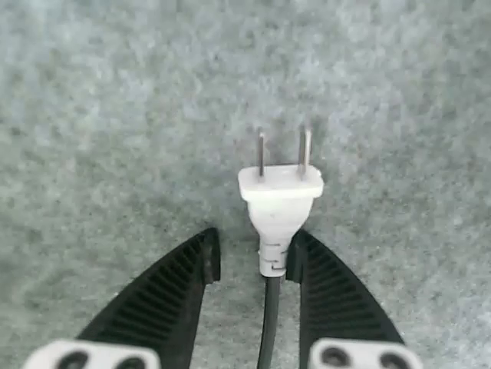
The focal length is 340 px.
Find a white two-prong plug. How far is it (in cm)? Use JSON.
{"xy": [278, 192], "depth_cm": 10.1}
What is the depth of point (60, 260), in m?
0.12
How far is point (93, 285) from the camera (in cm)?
12.2
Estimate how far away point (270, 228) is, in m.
0.11
